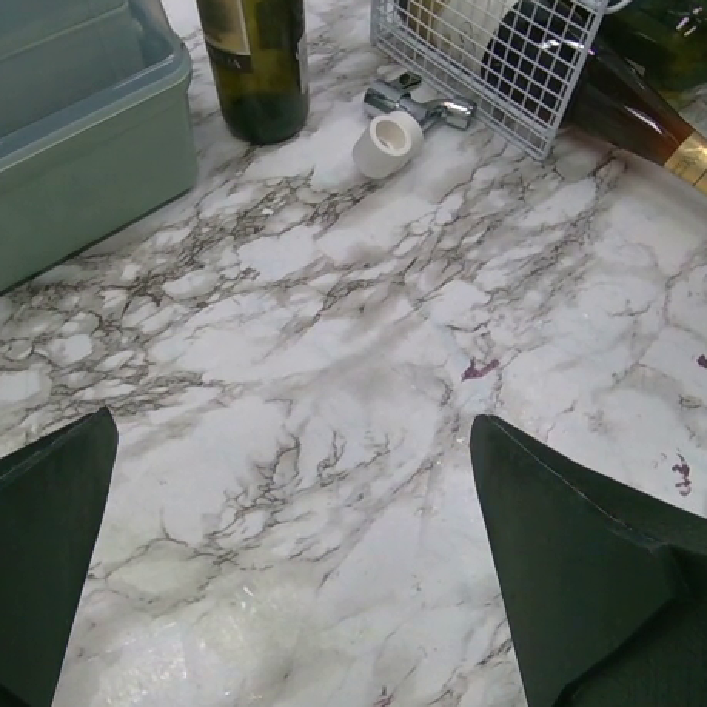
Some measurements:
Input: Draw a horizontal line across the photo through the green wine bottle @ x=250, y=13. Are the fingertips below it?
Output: yes
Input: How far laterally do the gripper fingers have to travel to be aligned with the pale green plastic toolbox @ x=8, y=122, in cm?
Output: left: 17.1 cm
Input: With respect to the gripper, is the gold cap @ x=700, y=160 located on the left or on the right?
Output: right
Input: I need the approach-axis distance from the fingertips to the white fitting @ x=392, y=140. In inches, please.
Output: 12.5 in
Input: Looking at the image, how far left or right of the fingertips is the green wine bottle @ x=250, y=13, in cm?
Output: left: 3.8 cm
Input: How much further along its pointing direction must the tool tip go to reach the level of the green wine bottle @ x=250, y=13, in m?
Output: 0.341 m
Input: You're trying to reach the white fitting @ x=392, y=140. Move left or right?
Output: right
